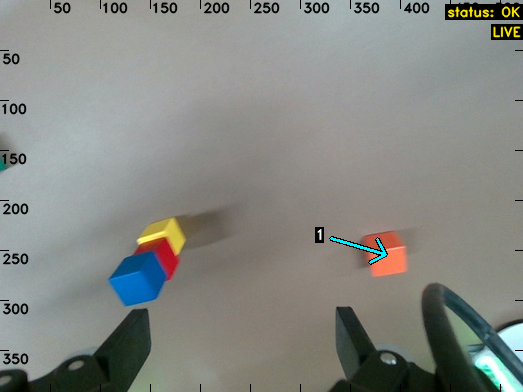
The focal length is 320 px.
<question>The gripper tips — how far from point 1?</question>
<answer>About 0.386 m.</answer>
